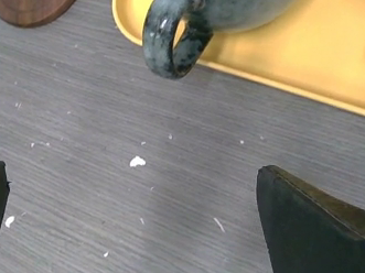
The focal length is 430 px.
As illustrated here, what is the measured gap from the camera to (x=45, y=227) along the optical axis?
0.294 metres

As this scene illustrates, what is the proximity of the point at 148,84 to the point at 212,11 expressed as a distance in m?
0.082

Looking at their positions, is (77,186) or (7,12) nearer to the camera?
(77,186)

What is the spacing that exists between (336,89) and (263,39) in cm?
5.1

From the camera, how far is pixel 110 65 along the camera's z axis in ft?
0.968

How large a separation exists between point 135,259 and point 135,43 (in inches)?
5.59

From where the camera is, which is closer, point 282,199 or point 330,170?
point 282,199

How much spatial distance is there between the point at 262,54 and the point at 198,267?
5.22 inches

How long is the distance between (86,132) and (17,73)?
0.257ft

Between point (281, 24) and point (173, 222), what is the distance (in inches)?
5.37

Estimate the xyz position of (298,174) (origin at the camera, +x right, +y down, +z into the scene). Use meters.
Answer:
(0.065, 0.021, 0.253)

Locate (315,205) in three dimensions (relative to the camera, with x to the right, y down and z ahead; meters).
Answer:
(0.032, 0.016, 0.108)

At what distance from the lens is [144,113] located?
0.284 meters

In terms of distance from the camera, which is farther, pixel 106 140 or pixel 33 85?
pixel 33 85

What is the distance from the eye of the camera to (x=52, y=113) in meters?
0.304

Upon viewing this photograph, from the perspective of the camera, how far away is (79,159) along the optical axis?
29.3 centimetres

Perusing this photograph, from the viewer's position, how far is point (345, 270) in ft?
0.298

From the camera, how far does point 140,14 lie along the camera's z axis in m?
0.289

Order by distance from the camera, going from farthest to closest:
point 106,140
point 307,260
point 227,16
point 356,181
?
1. point 106,140
2. point 356,181
3. point 227,16
4. point 307,260

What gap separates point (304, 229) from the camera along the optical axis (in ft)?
0.368

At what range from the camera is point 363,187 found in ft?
0.798

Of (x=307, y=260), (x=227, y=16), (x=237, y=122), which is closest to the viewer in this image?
(x=307, y=260)

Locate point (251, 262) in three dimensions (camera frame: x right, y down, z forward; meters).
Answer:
(0.039, 0.072, 0.254)
